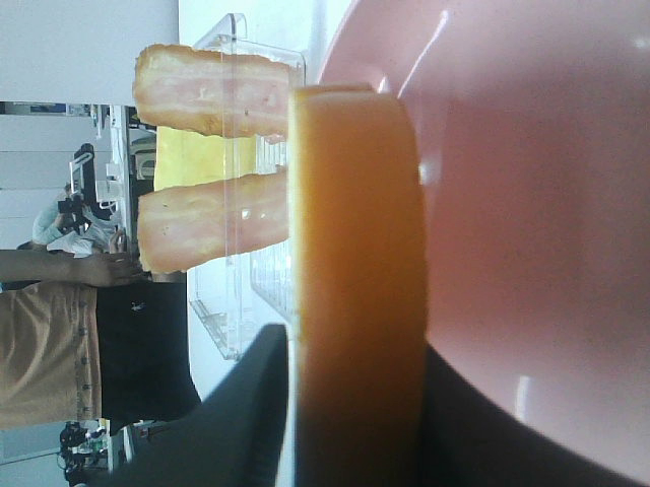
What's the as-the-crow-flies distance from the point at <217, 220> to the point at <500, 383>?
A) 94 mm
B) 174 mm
B)
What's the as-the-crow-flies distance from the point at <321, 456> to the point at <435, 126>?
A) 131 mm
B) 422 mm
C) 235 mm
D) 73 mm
A)
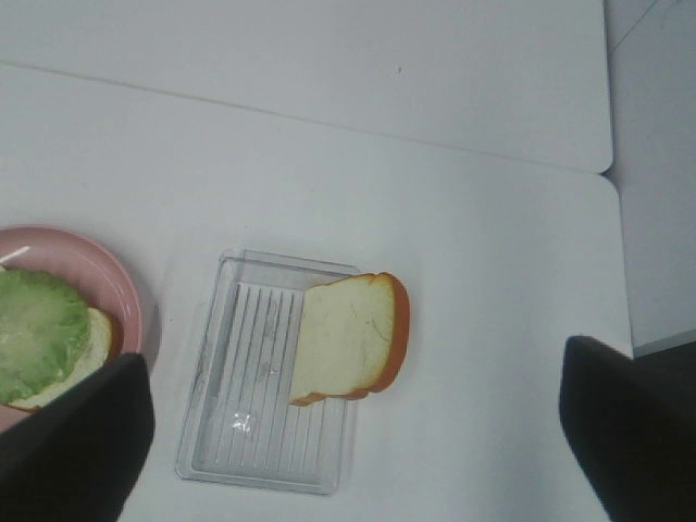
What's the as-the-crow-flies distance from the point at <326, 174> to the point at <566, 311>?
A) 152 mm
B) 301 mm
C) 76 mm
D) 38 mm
B)
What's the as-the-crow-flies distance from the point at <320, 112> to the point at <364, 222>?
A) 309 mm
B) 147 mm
B)
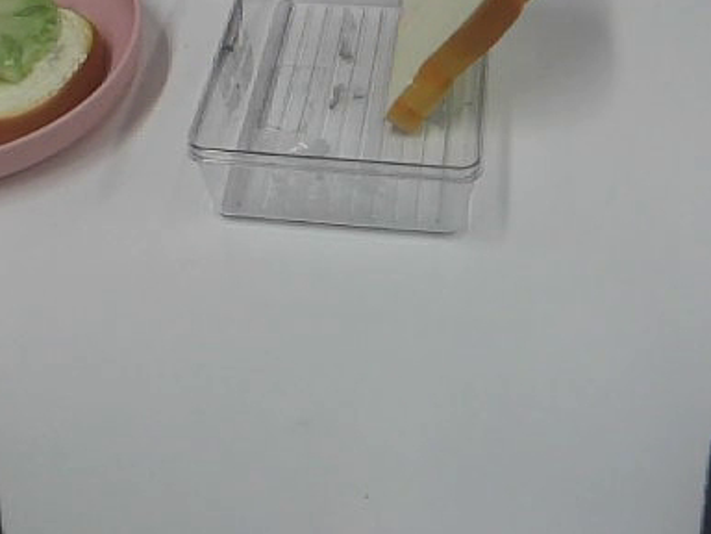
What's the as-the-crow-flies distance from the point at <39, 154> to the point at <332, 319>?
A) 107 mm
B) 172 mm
B)
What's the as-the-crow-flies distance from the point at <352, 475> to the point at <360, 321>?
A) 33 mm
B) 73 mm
B)
